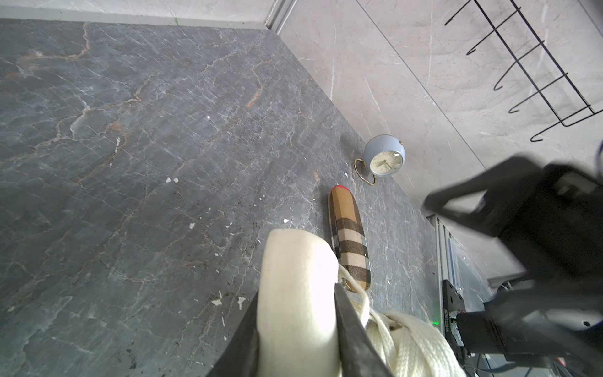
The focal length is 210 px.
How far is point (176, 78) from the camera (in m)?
0.29
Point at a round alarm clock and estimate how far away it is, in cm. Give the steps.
Position in the image: (384, 157)
Opposite edges: (369, 140), (389, 175)
Size in pixels = √((389 - 369)² + (175 - 140)²) = 40 px
Physical size ≈ 9.0 cm
Depth = focal length × physical size / size in pixels = 210 × 9.0 / 40 = 47.2 cm
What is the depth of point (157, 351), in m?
0.17
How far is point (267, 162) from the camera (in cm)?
32.9
